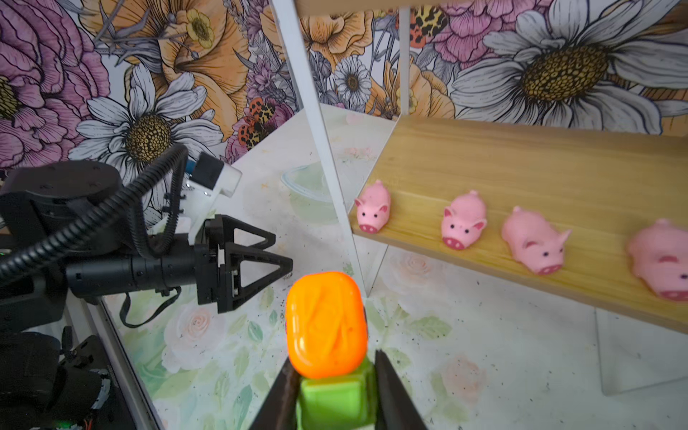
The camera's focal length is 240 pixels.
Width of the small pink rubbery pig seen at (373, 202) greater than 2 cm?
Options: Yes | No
Yes
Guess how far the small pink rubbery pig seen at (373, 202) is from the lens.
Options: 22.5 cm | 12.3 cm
22.5 cm
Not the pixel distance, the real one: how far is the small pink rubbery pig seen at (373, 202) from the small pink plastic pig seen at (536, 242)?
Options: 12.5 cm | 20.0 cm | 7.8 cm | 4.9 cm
12.5 cm
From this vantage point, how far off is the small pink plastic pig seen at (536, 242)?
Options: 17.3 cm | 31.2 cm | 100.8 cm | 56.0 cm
17.3 cm
